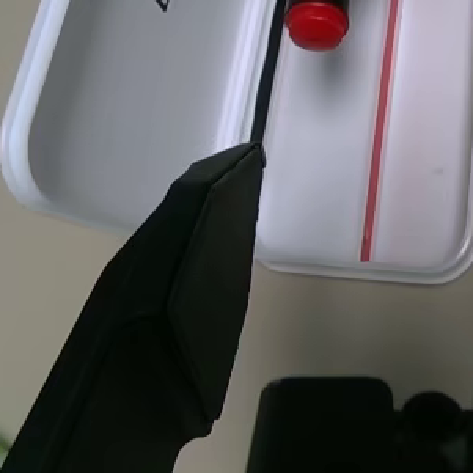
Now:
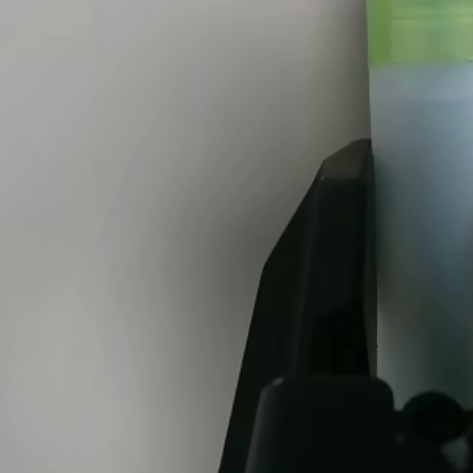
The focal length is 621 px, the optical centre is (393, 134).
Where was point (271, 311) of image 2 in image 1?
on the gripper
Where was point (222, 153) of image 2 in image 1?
out of view
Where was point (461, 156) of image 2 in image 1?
out of view
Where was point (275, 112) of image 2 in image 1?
out of view
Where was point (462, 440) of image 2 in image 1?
on the gripper
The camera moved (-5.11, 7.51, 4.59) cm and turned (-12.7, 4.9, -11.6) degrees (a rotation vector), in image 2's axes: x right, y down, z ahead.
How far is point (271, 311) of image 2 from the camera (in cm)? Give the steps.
Same point in image 1: it moves with the camera, so can't triangulate
Depth ≈ 7.8 cm
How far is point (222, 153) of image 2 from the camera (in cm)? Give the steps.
Same point in image 1: out of view, so can't triangulate
Depth ≈ 16.2 cm
